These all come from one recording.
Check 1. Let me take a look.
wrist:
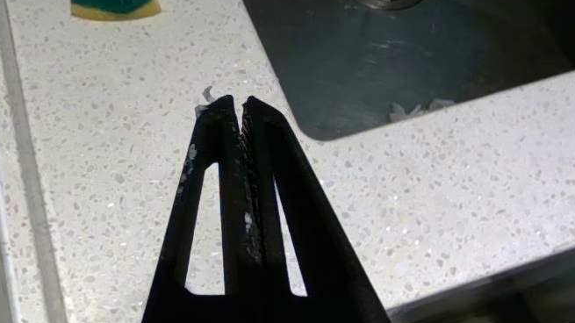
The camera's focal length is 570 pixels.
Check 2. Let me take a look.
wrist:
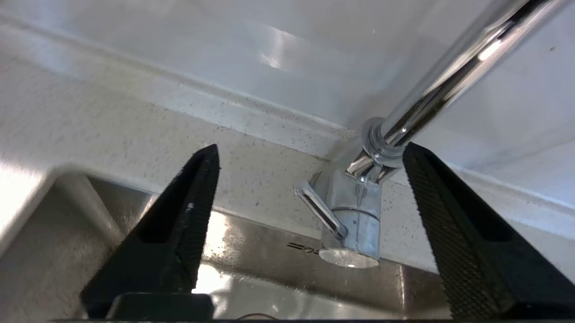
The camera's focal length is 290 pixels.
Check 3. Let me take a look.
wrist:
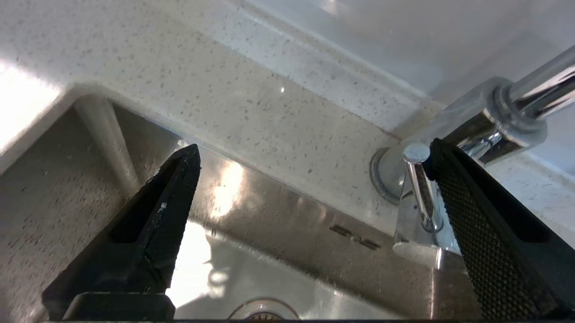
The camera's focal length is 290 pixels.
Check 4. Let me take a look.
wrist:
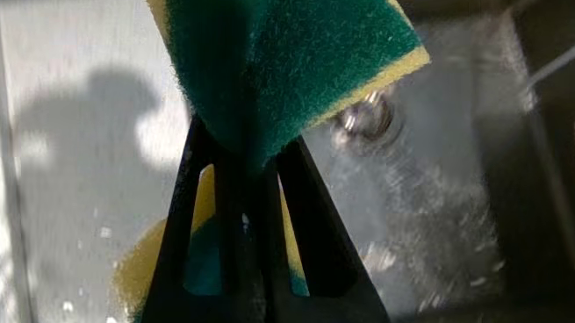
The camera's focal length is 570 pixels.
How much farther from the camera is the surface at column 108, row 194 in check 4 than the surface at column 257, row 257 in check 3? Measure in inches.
3.2 inches
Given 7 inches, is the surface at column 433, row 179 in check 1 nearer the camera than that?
No
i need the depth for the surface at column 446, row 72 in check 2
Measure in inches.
8.7 inches
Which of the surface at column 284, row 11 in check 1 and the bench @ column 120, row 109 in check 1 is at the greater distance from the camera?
The surface at column 284, row 11 in check 1
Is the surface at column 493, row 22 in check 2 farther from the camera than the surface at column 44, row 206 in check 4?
No
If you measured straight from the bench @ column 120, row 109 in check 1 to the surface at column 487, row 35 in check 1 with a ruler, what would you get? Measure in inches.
14.9 inches
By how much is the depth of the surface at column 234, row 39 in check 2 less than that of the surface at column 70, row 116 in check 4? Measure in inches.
6.8 inches
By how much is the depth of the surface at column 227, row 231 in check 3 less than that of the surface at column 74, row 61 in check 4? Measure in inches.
4.1 inches
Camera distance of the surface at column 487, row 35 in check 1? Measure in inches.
22.4 inches
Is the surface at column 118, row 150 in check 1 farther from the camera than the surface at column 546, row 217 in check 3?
No
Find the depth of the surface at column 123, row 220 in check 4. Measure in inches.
19.2 inches
